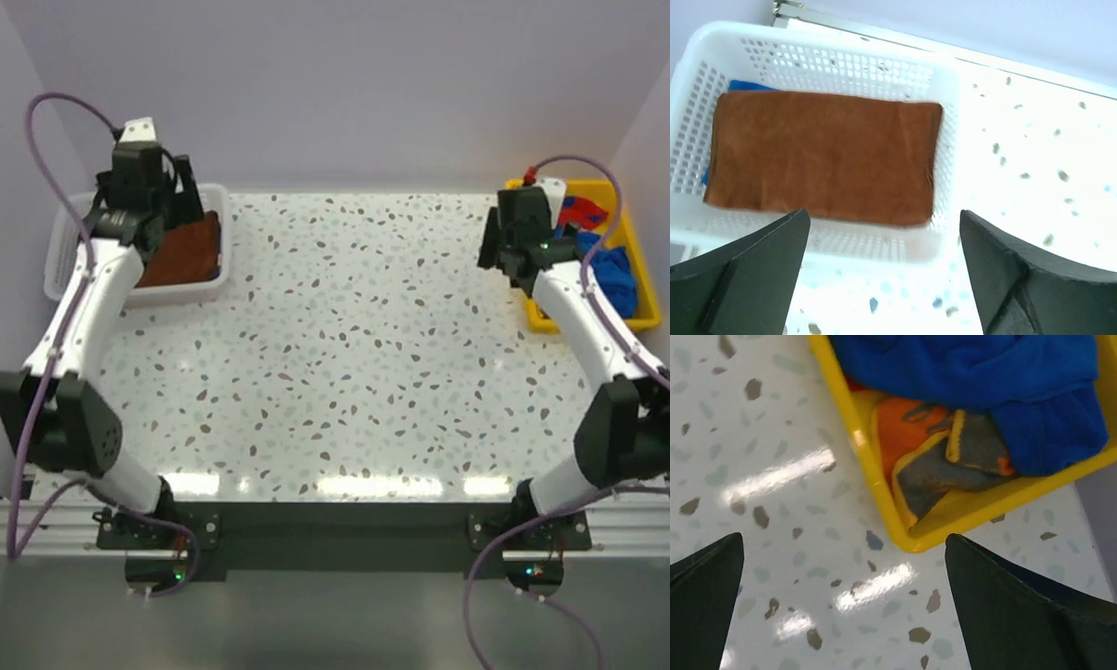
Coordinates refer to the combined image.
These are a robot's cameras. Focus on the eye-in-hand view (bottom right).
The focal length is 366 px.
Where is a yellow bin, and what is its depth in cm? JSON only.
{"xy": [900, 532], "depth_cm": 27.6}
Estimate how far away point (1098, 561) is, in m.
0.370
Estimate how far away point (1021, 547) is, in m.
0.357
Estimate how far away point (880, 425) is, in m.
0.322
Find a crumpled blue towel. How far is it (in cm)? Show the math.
Location: (960, 337)
Endpoints: (848, 373), (1096, 373)
Apparent size = 1096 - 848 = 248 px
Actual size ≈ 18.9 cm
Distance = focal length × actual size / apparent size = 366 × 18.9 / 248 = 27.9 cm
